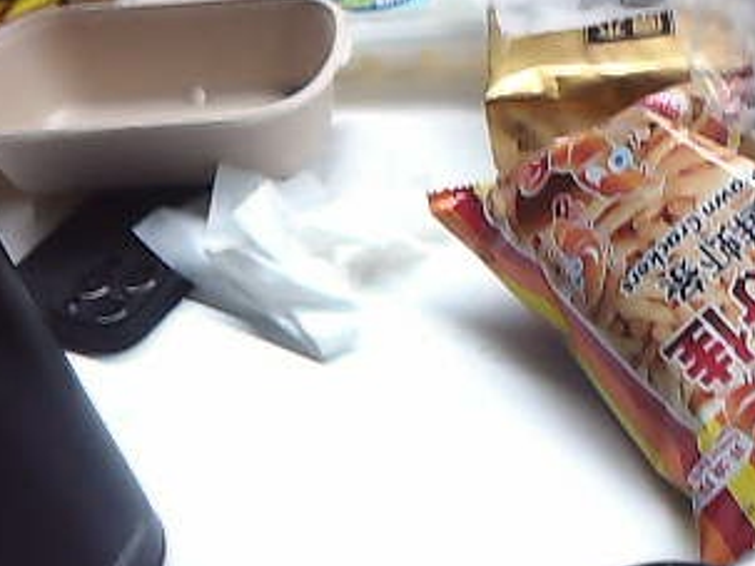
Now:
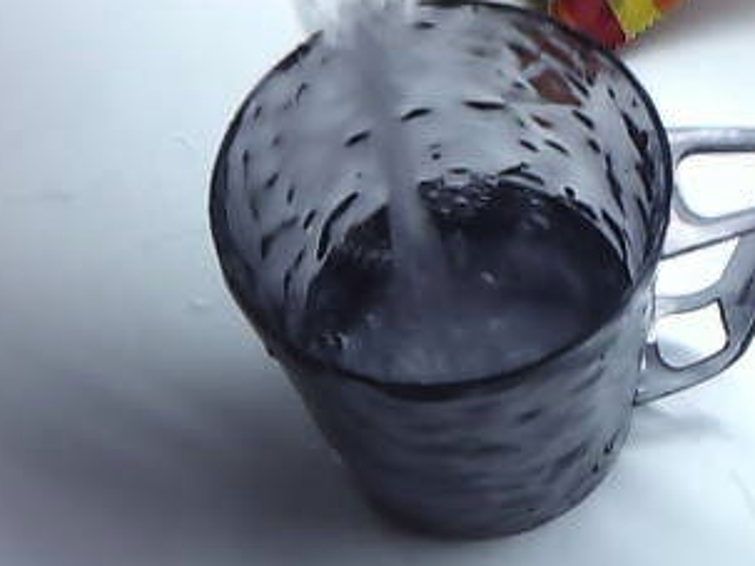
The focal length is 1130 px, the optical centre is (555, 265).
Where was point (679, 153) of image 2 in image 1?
out of view
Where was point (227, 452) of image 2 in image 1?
out of view
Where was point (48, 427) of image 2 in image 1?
out of view
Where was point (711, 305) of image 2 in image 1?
out of view
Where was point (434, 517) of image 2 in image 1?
out of view
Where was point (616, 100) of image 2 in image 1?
out of view
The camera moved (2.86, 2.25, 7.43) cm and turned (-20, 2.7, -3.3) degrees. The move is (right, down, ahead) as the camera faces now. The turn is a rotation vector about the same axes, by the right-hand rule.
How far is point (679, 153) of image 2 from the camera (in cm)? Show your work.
Match in image 1: out of view, so can't triangulate
Estimated depth ≈ 20.3 cm
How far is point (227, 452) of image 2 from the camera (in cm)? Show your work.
Match in image 1: out of view, so can't triangulate
Estimated depth ≈ 26.5 cm
